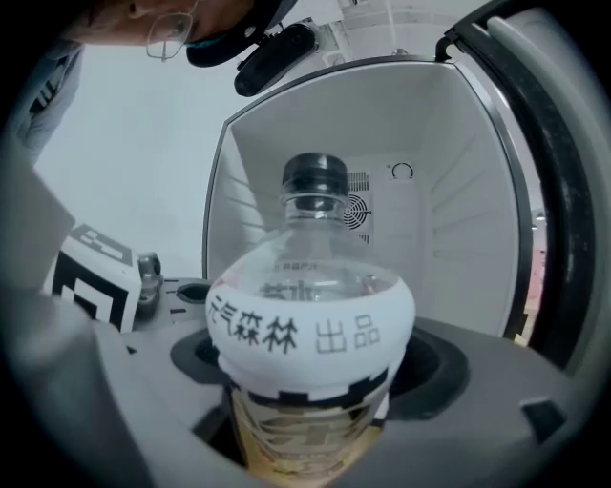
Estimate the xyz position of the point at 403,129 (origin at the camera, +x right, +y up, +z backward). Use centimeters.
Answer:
(16.1, 19.4, -18.2)

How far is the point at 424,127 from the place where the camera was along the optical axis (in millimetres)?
161

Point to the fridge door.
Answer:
(539, 143)

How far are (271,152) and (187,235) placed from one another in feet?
1.47

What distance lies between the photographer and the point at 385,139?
0.722ft

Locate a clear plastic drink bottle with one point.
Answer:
(310, 329)

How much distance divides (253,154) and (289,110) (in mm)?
105

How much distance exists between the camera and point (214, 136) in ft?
1.57

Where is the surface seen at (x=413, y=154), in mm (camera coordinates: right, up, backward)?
(222, 185, -238)

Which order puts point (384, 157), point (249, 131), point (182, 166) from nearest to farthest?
1. point (249, 131)
2. point (384, 157)
3. point (182, 166)

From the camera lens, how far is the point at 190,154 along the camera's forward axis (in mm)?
411

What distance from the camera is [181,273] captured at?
431 millimetres

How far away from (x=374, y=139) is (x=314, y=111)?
0.413 ft

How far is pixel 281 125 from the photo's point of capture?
211 mm

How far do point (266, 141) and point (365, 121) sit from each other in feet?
0.61

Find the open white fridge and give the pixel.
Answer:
(449, 210)

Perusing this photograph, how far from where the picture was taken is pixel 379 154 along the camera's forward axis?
0.880 feet

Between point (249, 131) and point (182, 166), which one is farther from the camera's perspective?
point (182, 166)

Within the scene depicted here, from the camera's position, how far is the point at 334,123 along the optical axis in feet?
0.67

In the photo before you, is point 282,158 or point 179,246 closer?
point 282,158
